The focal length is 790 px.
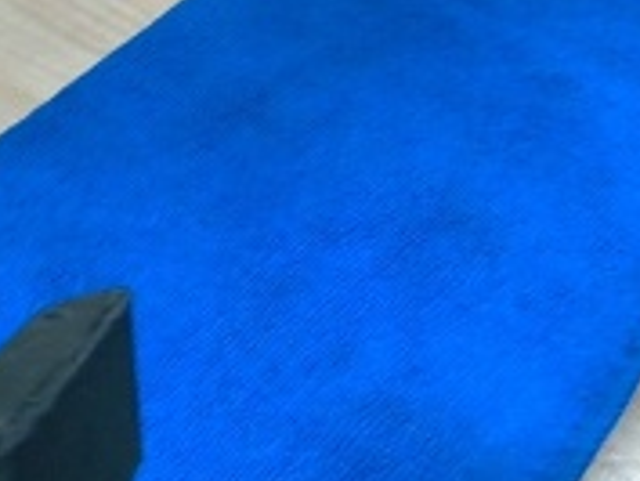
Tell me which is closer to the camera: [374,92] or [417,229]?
[417,229]

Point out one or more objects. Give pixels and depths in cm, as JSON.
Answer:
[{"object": "cloth", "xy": [446, 197], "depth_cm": 17.3}]

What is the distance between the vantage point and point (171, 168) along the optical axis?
7.41 inches

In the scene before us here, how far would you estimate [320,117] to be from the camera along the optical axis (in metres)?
0.19

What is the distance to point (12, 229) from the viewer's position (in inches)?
7.16

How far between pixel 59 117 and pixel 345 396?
0.11m

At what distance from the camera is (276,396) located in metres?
0.15

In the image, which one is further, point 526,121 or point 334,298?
point 526,121

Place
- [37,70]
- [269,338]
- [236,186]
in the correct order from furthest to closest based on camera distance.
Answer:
1. [37,70]
2. [236,186]
3. [269,338]

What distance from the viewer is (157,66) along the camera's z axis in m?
0.21

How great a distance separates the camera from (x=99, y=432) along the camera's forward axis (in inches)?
3.20

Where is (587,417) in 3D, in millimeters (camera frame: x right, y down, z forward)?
(49, 32, 140)

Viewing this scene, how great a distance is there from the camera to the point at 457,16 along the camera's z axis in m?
0.21

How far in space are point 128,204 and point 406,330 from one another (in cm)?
7.2

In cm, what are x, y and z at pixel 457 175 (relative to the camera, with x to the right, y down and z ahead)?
(3.1, -1.4, 17.6)

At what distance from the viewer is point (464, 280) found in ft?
0.53

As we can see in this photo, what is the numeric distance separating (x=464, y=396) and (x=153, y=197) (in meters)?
0.09
